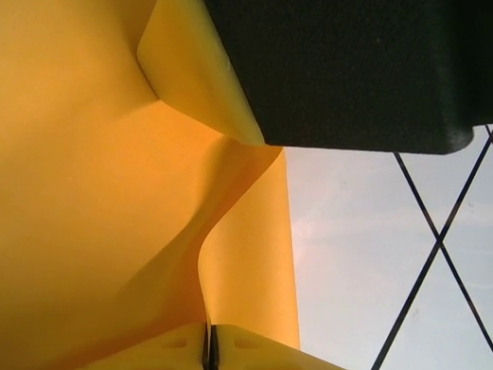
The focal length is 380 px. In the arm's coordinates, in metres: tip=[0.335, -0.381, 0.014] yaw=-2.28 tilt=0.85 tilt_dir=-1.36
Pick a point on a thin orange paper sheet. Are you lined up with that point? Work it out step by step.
Thin orange paper sheet: at (79, 217)
Spot straight below the gripper: (199, 338)
Error right in the image ≈ -0.033 m
Error up in the image ≈ 0.029 m
Image right, in the arm's axes = (cos(yaw), sin(yaw)) = (cos(-2.28), sin(-2.28)) = (-0.651, -0.759)
Image up, in the arm's axes = (-sin(yaw), cos(yaw)) = (0.759, -0.651)
Move = error right × image right + error up × image up = -0.033 × (-0.651, -0.759) + 0.029 × (0.759, -0.651) = (0.043, 0.006) m
New position = tip + move = (0.335, -0.381) + (0.043, 0.006) = (0.378, -0.375) m
Length of the move = √(0.043² + 0.006²) = 0.043 m
Lined up (within 0.02 m)? 0.043 ≥ 0.02, so no
